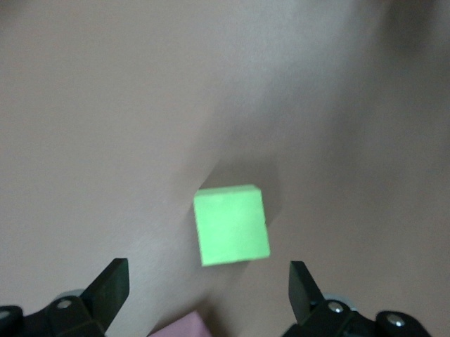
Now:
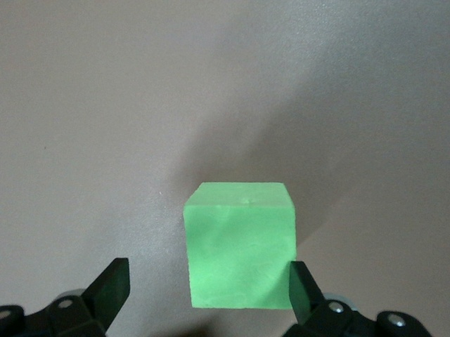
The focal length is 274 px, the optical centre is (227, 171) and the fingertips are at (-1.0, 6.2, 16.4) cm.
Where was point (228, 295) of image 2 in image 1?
[226, 253]
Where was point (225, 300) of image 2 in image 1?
[224, 257]
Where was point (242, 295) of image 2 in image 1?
[234, 252]
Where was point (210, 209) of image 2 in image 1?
[210, 197]
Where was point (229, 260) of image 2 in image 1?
[225, 228]
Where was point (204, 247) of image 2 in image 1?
[209, 221]
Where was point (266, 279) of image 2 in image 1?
[249, 238]
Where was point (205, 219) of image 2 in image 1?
[208, 204]
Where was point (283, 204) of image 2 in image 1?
[254, 191]
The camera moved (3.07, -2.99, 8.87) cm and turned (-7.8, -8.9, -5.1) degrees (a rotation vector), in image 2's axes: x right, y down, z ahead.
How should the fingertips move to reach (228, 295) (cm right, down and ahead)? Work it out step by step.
Same point in image 1: (226, 253)
Lens distortion: small
Without the rotation = (226, 253) rotated by (7.8, 8.9, 5.1) degrees = (263, 216)
Shift in y = 216 - 295 = -79 px
Pixels from centre = 216 - 171 = 45 px
Depth = (focal length * move down - pixels from centre * move ahead) / shift = (274 * (-2.99) - 45 * 8.87) / (-79) = (-819.26 - 399.15) / (-79) = -1218.41 / (-79) = 15.4 cm
Right of the camera = (x - centre x) * depth / focal length = (228 - 227) * 15.4 / 274 = 0.1 cm
Down from the camera = (y - centre y) * depth / focal length = (295 - 171) * 15.4 / 274 = 7.0 cm
From the fingertips = (right, down, depth) - fingertips = (0.1, 7.0, 15.4) - (-1.0, 6.2, 16.4) = (1.1, 0.8, -1.0) cm
Is that point where the fingertips would close? yes
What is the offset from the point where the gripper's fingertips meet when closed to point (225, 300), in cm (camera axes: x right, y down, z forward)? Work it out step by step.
Same point in image 1: (224, 257)
Lens distortion: small
Without the rotation = (224, 257) rotated by (7.8, 8.9, 5.1) degrees = (260, 219)
Shift in y = 219 - 300 = -81 px
Pixels from centre = 219 - 171 = 48 px
Depth = (focal length * move down - pixels from centre * move ahead) / shift = (274 * (-2.99) - 48 * 8.87) / (-81) = (-819.26 - 425.76) / (-81) = -1245.02 / (-81) = 15.4 cm
Right of the camera = (x - centre x) * depth / focal length = (225 - 227) * 15.4 / 274 = -0.1 cm
Down from the camera = (y - centre y) * depth / focal length = (300 - 171) * 15.4 / 274 = 7.3 cm
From the fingertips = (right, down, depth) - fingertips = (-0.1, 7.3, 15.4) - (-1.0, 6.2, 16.4) = (0.9, 1.1, -1.0) cm
Is that point where the fingertips would close? yes
